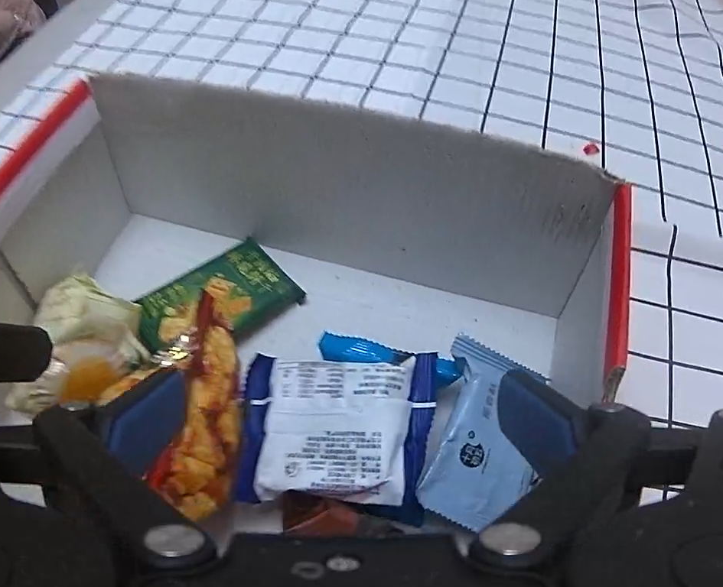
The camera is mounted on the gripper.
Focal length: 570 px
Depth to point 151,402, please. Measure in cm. I'd say 11.1 cm.
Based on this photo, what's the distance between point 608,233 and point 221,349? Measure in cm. Around 17.0 cm.
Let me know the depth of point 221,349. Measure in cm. I'd say 22.9 cm.
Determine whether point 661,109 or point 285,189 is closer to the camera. Point 285,189, I think.
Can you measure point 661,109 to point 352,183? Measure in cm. They're about 32.2 cm apart.
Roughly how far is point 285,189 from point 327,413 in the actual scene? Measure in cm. About 12.4 cm apart.
